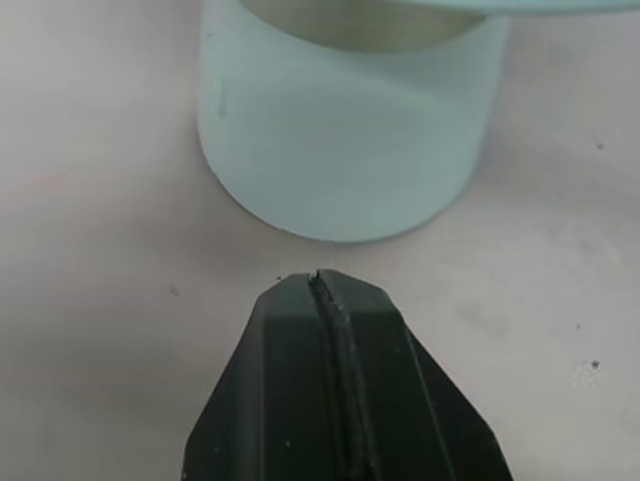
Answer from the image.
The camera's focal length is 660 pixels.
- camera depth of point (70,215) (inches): 6.4
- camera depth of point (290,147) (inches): 5.8
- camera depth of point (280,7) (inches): 4.8
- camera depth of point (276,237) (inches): 6.5
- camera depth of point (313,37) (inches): 4.9
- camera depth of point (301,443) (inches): 2.4
